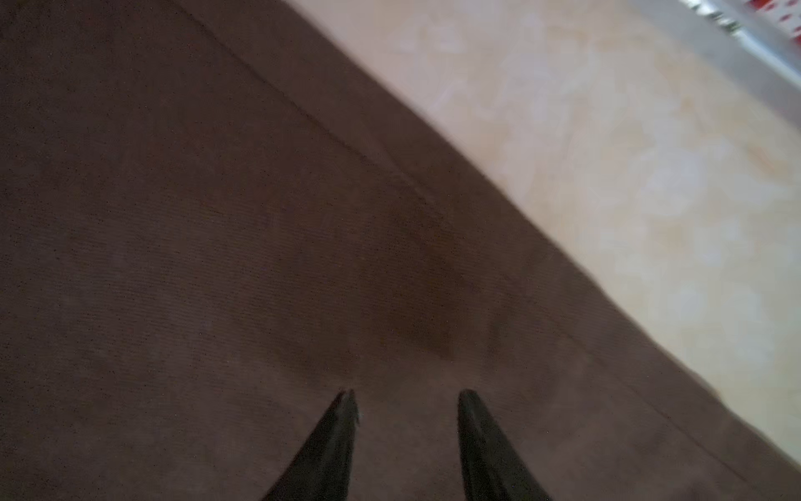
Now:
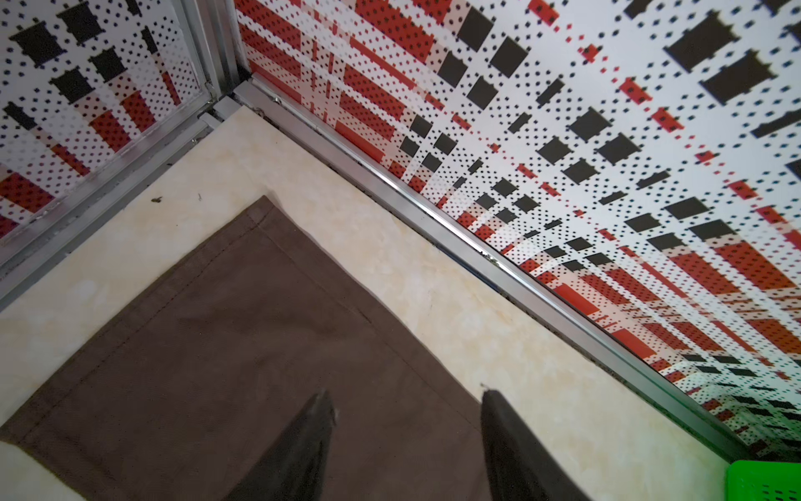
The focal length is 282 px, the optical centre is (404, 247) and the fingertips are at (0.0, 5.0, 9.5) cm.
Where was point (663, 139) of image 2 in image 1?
out of view
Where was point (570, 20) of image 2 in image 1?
out of view
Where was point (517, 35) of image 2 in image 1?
out of view
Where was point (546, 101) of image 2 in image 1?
out of view
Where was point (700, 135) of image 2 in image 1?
out of view
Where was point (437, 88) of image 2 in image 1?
out of view
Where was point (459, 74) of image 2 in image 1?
out of view
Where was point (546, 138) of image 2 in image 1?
out of view
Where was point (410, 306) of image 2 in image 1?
[513, 135]
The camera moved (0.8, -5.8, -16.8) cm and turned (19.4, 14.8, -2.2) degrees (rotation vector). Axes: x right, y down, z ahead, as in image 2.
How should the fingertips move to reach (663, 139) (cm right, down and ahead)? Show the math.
In image 1: out of view, so can't triangulate
Depth ≈ 20.4 cm
Right of the camera ≈ 18.7 cm
Down from the camera ≈ -7.4 cm
From the fingertips = (right, down, depth) - fingertips = (18.7, -7.4, 20.4) - (0.0, 5.0, 9.5) = (18.7, -12.4, 10.9) cm
Would closing now pinch that exact spot? no
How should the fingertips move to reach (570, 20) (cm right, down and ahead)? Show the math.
In image 1: out of view, so can't triangulate
Depth ≈ 17.5 cm
Right of the camera ≈ 10.3 cm
Down from the camera ≈ -13.3 cm
From the fingertips = (right, down, depth) - fingertips = (10.3, -13.3, 17.5) - (0.0, 5.0, 9.5) = (10.3, -18.3, 8.0) cm
Would closing now pinch that exact spot? no
